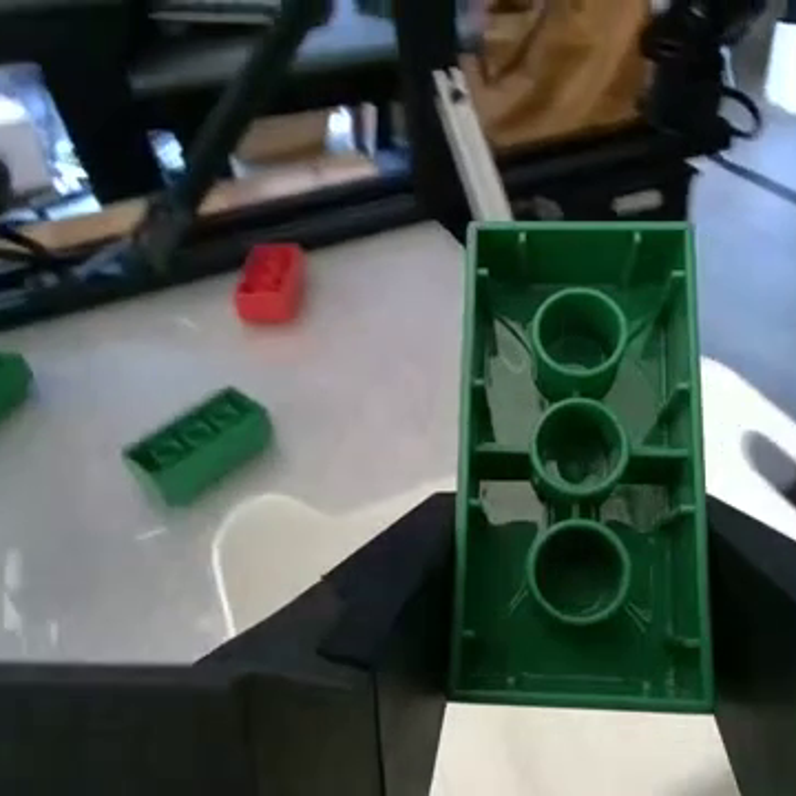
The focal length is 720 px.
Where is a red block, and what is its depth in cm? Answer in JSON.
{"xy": [270, 277], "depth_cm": 47.9}
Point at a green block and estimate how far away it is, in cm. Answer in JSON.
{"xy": [580, 622], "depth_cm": 8.7}
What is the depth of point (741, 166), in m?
2.615
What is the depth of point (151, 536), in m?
0.333
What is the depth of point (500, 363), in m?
0.110
